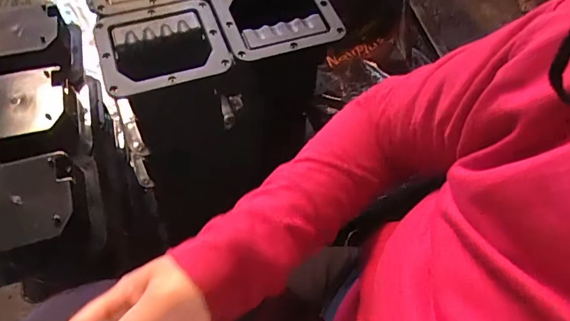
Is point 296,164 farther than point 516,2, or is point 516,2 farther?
point 516,2

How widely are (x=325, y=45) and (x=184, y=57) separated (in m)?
0.18

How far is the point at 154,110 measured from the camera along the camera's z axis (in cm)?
64.4

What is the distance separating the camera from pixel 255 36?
1.679 feet

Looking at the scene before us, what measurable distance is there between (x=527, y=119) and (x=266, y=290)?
8.15 inches

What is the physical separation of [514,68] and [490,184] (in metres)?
0.07

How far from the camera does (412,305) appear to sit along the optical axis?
26.7 centimetres

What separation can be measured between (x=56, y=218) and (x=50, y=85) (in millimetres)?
194

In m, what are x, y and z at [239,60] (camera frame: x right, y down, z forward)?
(-0.054, -0.119, 0.502)

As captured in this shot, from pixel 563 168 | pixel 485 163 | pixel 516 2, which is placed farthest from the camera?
pixel 516 2

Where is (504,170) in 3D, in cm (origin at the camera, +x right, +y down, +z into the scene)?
(11.3, 0.5, 22.2)

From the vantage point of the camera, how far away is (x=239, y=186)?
0.83 metres

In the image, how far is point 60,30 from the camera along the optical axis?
0.61 metres

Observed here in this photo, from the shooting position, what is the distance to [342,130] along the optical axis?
1.255ft

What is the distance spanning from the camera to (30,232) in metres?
0.45

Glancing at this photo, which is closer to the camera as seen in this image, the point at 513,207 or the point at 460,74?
the point at 513,207

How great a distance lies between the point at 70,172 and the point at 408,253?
0.40m

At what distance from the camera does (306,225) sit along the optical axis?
32.5 centimetres

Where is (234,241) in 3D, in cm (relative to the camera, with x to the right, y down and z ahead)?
(-3.6, 5.6, 29.0)

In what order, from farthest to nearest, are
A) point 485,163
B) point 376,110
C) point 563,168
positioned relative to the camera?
point 376,110 > point 485,163 > point 563,168

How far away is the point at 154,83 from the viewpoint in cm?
47.0

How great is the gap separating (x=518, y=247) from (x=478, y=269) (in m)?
0.02

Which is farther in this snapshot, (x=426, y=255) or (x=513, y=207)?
(x=426, y=255)
